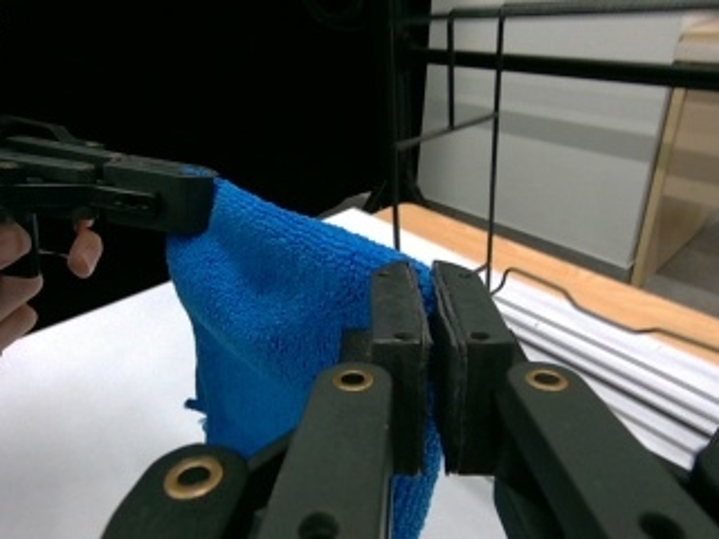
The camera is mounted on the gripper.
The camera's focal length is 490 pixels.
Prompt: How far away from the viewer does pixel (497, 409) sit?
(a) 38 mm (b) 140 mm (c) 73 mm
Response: (c) 73 mm

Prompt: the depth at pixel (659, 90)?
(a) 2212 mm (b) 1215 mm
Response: (b) 1215 mm

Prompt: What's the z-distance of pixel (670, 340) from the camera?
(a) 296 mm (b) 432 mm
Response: (b) 432 mm

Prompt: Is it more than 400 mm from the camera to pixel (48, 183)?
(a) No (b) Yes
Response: (a) No

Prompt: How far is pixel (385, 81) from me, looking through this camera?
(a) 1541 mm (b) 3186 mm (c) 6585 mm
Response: (a) 1541 mm

